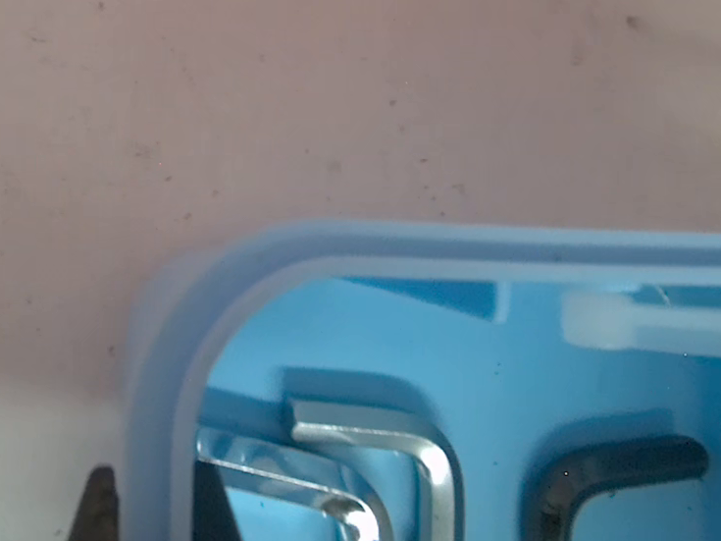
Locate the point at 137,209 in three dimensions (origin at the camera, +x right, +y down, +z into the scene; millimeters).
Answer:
(-48, -12, 141)

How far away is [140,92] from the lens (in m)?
0.139

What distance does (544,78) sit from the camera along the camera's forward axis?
184 millimetres

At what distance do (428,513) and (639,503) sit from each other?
5.7 centimetres

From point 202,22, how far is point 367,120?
45mm

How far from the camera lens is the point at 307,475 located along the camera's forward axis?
0.157m

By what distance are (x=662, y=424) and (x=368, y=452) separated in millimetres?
75

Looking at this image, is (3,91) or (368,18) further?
(368,18)

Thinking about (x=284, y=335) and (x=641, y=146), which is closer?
(x=284, y=335)

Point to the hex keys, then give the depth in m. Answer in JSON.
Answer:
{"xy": [437, 538], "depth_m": 0.172}

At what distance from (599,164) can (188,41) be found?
0.354 feet

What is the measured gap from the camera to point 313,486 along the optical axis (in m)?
0.158

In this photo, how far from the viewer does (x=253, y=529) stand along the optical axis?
6.11 inches

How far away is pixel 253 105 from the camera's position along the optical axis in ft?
0.495

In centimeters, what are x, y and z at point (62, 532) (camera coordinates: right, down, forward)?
(-6.3, 5.3, 14.0)

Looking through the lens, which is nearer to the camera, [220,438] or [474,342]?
[220,438]

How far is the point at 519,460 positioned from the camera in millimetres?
184

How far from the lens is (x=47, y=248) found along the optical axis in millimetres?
133
